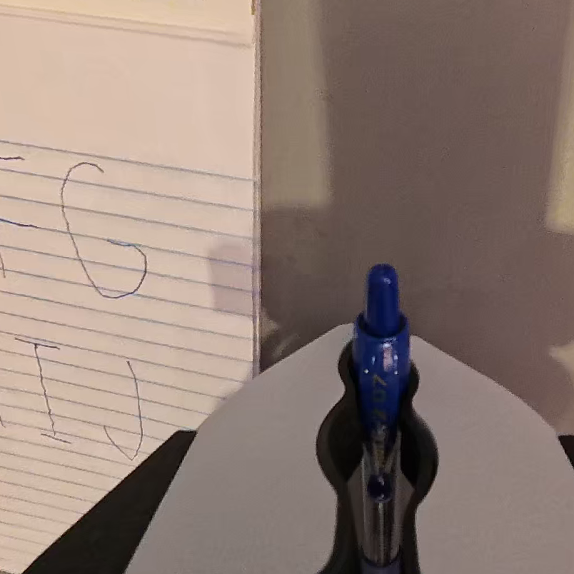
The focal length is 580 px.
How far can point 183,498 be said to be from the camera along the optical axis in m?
0.081

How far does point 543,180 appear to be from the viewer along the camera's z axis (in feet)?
0.387

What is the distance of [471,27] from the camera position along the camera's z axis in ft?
0.378

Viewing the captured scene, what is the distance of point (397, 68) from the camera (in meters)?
0.122

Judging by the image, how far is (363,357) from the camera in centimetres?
10.2

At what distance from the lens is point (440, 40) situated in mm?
118

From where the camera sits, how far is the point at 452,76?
11.9 cm

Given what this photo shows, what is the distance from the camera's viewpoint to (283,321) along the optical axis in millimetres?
150

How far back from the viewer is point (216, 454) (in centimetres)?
8.9
